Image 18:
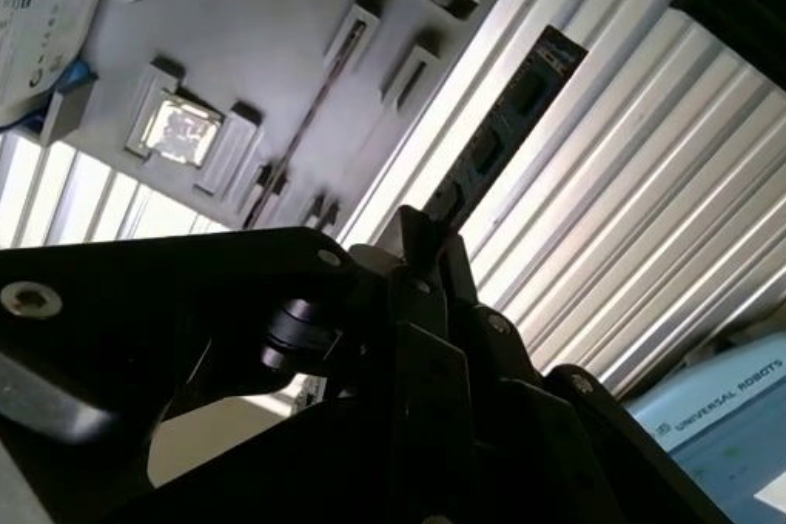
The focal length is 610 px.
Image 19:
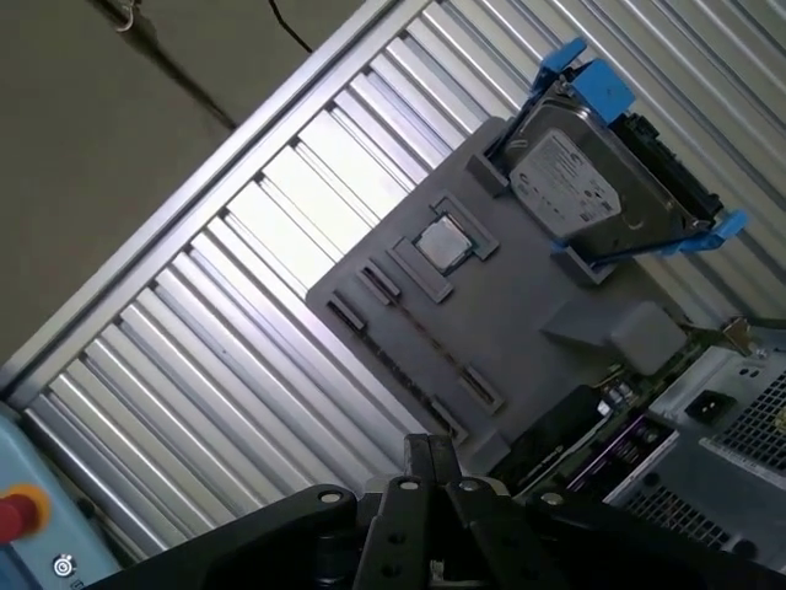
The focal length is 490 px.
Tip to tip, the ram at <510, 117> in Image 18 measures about 0.050 metres.
